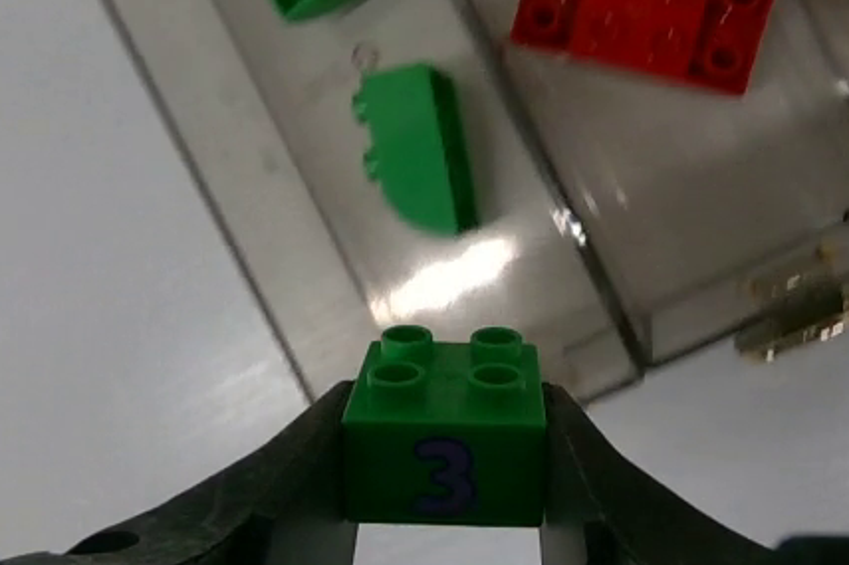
Q1. If they were matching objects, which would take up more pixels in this wrist-camera shot, the dark green lego @ (447,417) or the red lego @ (675,16)?
(A) the dark green lego
(B) the red lego
A1. (A)

Q2. For someone behind the camera facing the same way, is the red lego @ (675,16) on their left-hand side?
(A) no
(B) yes
A2. (A)

Q3. If you index the photo as a matrix with rows counted from the top, does the dark green lego @ (447,417) sit in a later row than the red lego @ (675,16)?
(A) yes
(B) no
A3. (A)

Q4. From the camera's spot, on which side of the dark green lego @ (447,417) should I tell someone to look for the red lego @ (675,16), left or right?
(A) right
(B) left
A4. (A)

Q5. If the arm drove the camera straight at either of the red lego @ (675,16) or the dark green lego @ (447,417) at the same speed, which would leave more time to stop before impact?
(A) the red lego
(B) the dark green lego
A5. (A)

